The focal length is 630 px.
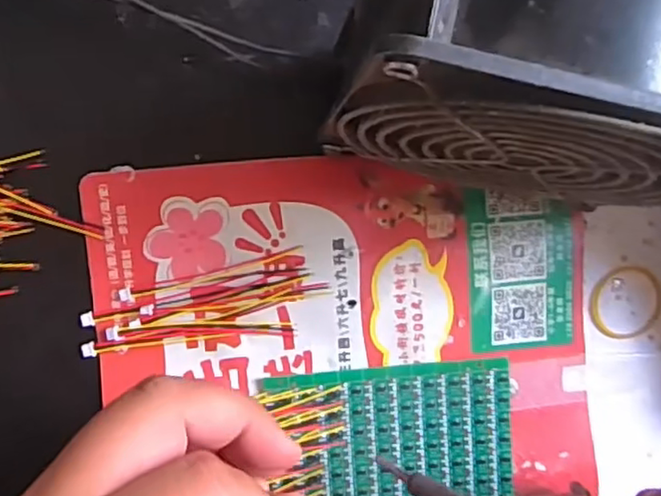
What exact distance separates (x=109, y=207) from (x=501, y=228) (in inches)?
6.13

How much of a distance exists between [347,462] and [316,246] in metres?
0.089

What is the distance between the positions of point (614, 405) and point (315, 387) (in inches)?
5.09

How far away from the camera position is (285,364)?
9.95 inches

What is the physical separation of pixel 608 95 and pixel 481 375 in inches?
5.78

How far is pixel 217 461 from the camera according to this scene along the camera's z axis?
0.168 metres

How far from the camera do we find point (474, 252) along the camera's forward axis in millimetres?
260

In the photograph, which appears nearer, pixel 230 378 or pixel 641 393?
pixel 230 378

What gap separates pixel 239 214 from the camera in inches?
9.60

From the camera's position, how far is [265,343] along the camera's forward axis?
25.1 cm

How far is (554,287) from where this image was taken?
0.874ft

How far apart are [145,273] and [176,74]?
0.078 m

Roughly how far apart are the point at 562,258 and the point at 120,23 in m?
0.197

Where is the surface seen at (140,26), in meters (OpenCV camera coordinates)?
(-0.072, -0.083, 0.242)

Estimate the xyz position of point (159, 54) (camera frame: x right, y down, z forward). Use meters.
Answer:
(-0.066, -0.073, 0.244)

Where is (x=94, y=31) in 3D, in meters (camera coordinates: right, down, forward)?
(-0.089, -0.081, 0.240)

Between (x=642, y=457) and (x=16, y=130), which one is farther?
(x=642, y=457)

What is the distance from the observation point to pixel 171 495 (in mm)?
157

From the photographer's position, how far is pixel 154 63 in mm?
244

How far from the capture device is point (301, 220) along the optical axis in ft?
0.807

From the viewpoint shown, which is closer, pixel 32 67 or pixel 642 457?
pixel 32 67
